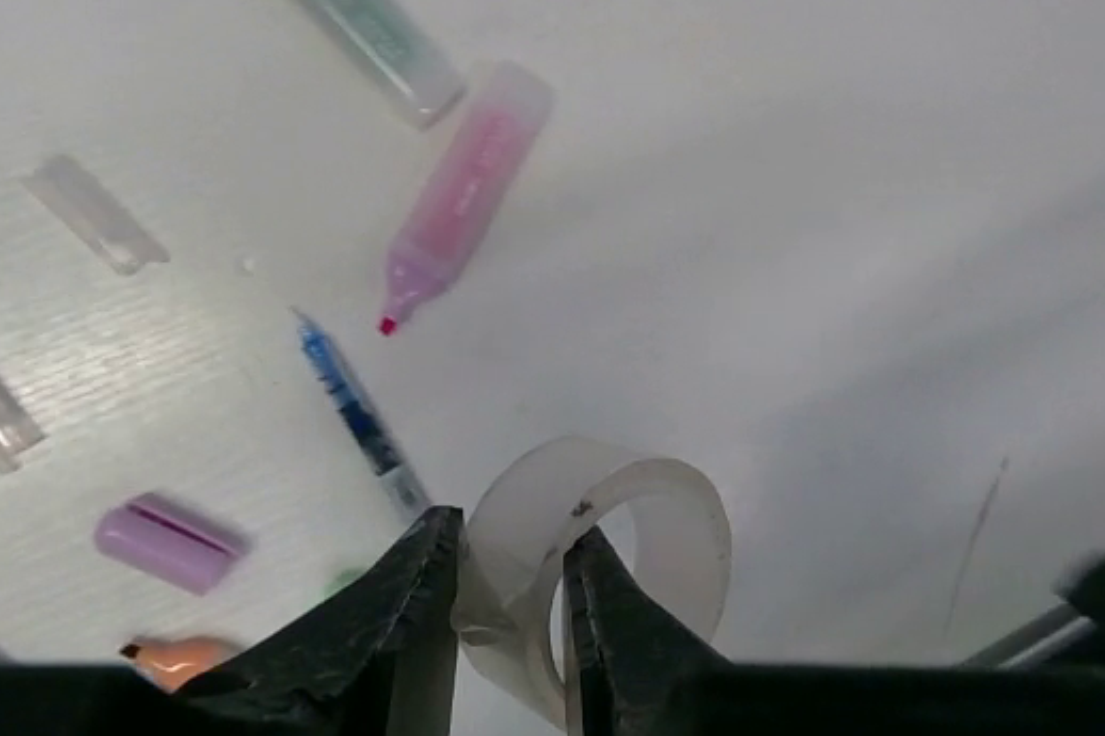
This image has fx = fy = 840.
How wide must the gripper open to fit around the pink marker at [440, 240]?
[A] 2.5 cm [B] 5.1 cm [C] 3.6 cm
[A]
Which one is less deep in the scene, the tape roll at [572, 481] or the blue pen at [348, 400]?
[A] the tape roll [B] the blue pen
[A]
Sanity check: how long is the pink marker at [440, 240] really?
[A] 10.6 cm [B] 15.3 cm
[A]
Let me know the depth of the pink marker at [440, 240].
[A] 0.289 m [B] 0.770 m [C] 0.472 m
[A]
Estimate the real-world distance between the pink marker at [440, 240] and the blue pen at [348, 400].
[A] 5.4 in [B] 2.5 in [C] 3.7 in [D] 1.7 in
[B]
